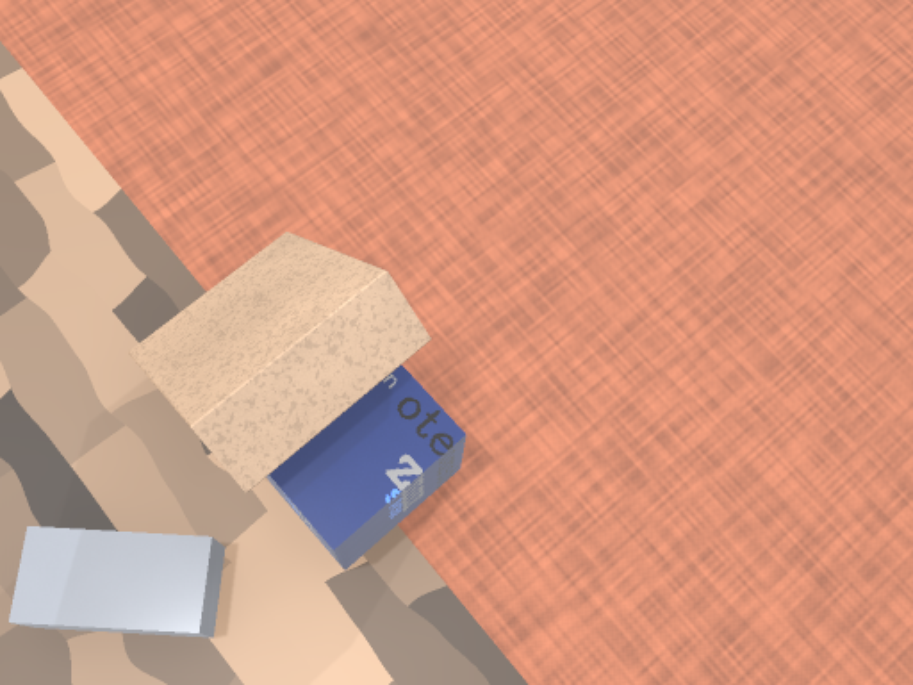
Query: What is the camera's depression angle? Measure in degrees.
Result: ~70 deg
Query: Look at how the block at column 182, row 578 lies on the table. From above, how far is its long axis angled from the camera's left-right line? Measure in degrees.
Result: ~3 deg
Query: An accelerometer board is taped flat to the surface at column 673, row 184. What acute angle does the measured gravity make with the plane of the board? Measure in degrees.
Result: ~90 deg
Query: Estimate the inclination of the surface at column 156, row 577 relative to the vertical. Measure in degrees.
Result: ~90 deg
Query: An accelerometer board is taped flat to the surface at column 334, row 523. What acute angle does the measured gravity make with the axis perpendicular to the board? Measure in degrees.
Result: ~0 deg
